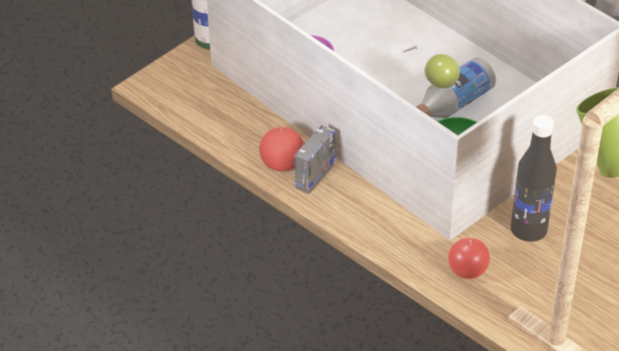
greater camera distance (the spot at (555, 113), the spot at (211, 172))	spot at (211, 172)
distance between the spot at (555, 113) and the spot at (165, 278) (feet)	4
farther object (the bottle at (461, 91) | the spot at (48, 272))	spot at (48, 272)
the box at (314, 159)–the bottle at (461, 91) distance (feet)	1
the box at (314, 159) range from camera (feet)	8
